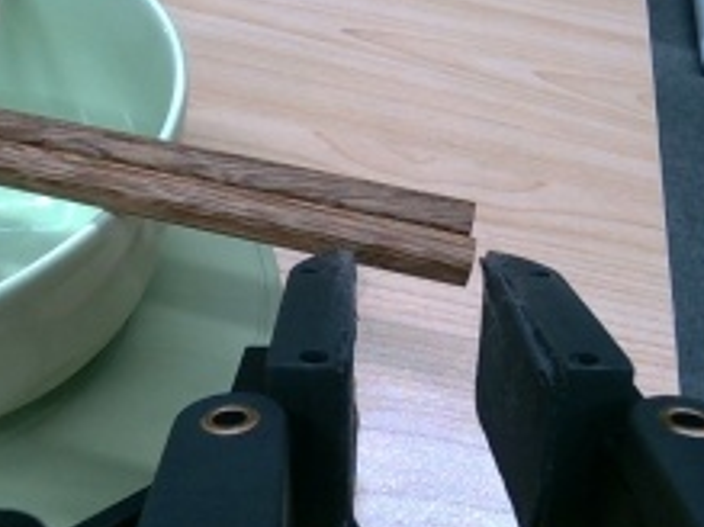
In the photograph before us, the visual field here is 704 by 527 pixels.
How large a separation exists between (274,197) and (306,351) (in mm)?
30

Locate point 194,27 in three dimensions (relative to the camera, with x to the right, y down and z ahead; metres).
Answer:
(-0.060, -0.090, 0.270)

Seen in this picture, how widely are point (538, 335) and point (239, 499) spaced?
40 mm

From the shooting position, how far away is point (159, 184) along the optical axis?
0.11 m

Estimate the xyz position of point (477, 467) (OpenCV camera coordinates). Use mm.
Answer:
(30, 49, 165)

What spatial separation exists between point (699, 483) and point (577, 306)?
1.18 inches

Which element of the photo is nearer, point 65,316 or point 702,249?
point 65,316

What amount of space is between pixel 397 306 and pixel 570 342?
0.381 feet

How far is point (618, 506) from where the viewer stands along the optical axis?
2.91 inches

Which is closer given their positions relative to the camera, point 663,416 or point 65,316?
point 663,416

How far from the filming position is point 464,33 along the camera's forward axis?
28.2 cm

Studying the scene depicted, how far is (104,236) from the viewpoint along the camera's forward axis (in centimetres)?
11.3

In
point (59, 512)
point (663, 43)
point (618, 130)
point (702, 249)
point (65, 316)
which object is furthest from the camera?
point (663, 43)

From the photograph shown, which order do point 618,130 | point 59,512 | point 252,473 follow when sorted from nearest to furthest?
point 252,473, point 59,512, point 618,130

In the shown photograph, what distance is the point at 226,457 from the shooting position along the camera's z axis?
0.06 metres

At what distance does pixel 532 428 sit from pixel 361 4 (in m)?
0.24

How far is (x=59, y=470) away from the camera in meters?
0.15

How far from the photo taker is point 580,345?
77 mm

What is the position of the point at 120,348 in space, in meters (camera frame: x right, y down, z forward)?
(-0.057, 0.021, 0.172)

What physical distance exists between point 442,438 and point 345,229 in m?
0.09

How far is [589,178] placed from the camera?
0.771 ft

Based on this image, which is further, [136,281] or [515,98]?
[515,98]

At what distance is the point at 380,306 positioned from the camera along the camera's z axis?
193 mm
